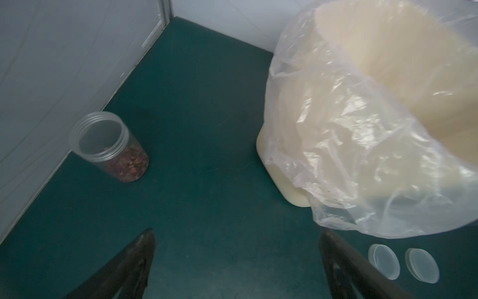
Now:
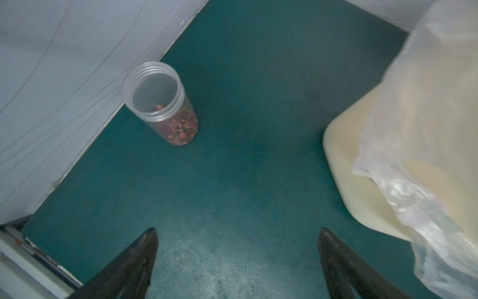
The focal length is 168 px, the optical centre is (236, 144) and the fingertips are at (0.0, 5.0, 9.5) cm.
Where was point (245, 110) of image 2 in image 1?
[189, 138]
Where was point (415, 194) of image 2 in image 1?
[298, 166]
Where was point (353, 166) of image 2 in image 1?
[264, 158]
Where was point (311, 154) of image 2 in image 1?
[250, 162]
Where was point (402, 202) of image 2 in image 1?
[293, 173]
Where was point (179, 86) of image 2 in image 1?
[123, 127]
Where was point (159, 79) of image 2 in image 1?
[104, 125]
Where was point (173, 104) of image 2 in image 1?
[119, 142]
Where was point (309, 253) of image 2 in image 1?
[263, 243]
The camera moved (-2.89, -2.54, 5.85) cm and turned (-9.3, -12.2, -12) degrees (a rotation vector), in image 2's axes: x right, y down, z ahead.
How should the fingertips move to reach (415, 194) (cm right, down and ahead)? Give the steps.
In image 1: (298, 166)
Lens distortion: small
Without the rotation = (298, 166) rotated by (9.3, 12.2, 12) degrees = (337, 157)
Parallax in x = 337 - 415 = -78 px
Pixels from centre = 337 - 236 = 101 px
Depth = (focal length * move right - pixels from centre * move ahead) / parallax = (168 * (-2.89) - 101 * 5.85) / (-78) = (-485.52 - 590.85) / (-78) = -1076.37 / (-78) = 13.8 cm
Right of the camera: about 14.8 cm
Down from the camera: about 3.9 cm
From the fingertips = (right, down, depth) - fingertips = (14.8, 3.9, 13.8) - (0.0, 5.0, 9.5) = (14.8, -1.1, 4.3) cm
If I closed now, would that point be between the fingertips? no
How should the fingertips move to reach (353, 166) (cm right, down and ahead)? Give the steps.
In image 1: (264, 158)
Lens distortion: small
Without the rotation = (264, 158) rotated by (9.3, 12.2, 12) degrees = (301, 141)
Parallax in x = 301 - 353 = -52 px
Pixels from centre = 301 - 236 = 65 px
Depth = (focal length * move right - pixels from centre * move ahead) / parallax = (168 * (-2.89) - 65 * 5.85) / (-52) = (-485.52 - 380.25) / (-52) = -865.77 / (-52) = 16.6 cm
Right of the camera: about 11.6 cm
Down from the camera: about 2.0 cm
From the fingertips = (right, down, depth) - fingertips = (11.6, 2.0, 16.6) - (0.0, 5.0, 9.5) = (11.6, -3.0, 7.1) cm
If I closed now, would that point be between the fingertips? no
